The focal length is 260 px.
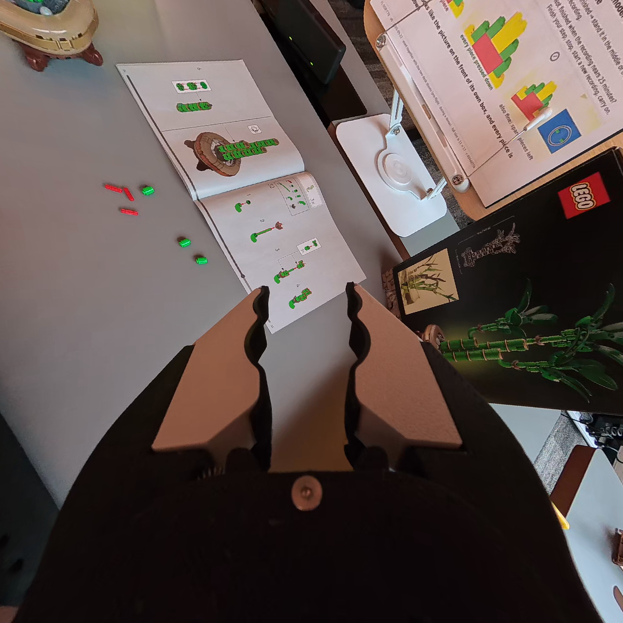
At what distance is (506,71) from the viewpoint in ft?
0.891

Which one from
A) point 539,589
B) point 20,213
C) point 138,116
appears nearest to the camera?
point 539,589

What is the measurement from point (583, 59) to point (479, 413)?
372mm

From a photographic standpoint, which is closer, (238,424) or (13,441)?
(238,424)

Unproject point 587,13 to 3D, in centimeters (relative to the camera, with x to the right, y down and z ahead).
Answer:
(24.4, -26.2, 23.0)

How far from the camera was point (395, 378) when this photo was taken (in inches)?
3.13

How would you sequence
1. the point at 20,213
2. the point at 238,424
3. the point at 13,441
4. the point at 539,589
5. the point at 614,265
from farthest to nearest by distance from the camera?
the point at 20,213, the point at 13,441, the point at 614,265, the point at 238,424, the point at 539,589

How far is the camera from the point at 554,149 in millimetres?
270

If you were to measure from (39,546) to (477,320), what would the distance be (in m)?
0.436

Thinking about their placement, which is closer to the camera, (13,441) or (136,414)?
(136,414)

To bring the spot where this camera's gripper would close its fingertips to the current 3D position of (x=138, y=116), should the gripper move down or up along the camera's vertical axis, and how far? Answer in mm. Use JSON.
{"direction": "up", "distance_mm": 228}

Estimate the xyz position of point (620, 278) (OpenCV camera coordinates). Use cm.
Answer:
(22.3, -2.4, 18.9)

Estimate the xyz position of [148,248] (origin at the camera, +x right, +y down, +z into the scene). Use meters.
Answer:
(-0.185, -0.072, 0.297)

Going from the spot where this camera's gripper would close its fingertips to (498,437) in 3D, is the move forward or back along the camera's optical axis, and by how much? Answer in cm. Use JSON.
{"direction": "back", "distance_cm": 9.0}

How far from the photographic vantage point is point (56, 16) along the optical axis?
26.0 centimetres

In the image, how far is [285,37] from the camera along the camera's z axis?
1.455ft

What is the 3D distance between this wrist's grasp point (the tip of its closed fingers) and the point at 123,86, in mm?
392

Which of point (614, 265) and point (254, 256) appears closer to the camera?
point (614, 265)

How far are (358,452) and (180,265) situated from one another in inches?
12.50

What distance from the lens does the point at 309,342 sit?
34.8cm

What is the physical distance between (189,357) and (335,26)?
71.3cm

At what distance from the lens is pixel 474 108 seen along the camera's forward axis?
11.59 inches

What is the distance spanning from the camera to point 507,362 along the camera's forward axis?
0.259 meters

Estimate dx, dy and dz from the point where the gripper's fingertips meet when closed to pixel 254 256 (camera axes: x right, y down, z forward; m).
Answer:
(-0.073, -0.060, 0.191)

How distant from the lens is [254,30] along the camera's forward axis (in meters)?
0.427

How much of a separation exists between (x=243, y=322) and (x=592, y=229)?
0.880 ft

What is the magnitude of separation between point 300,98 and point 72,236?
39.2 cm
